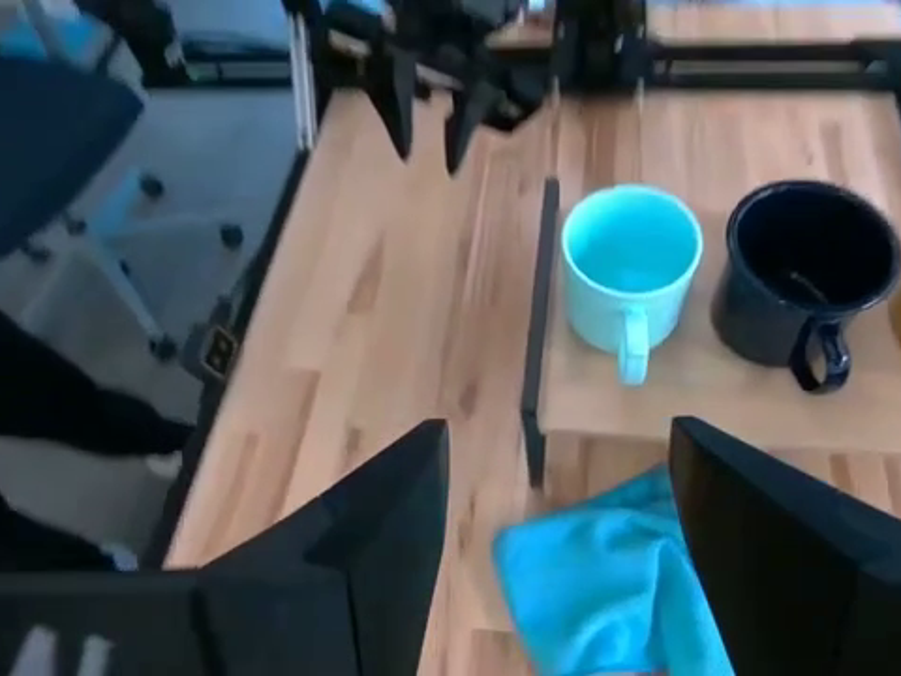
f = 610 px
Query: Does the handle at pixel x=817, y=329 stretch wider than 0.6 inches? Reply YES or NO.
Result: YES.
Query: What would you say the width of the black mug at pixel x=811, y=271 is? (Unit: inches) Answer in a sentence.
Result: A grasp on the black mug at pixel x=811, y=271 requires a jaw opening of about 3.4 inches.
Query: How long is the black mug at pixel x=811, y=271, measured along its longest visible side? (Unit: inches) Answer in a sentence.
Result: The longest measurement of the black mug at pixel x=811, y=271 is around 4.8 inches.
Query: For this photo, is the handle at pixel x=817, y=329 or the black mug at pixel x=811, y=271 closer to the camera? Answer in a sentence.
Result: Looking at the handle at pixel x=817, y=329 and the black mug at pixel x=811, y=271, the camera sits closer to the handle.
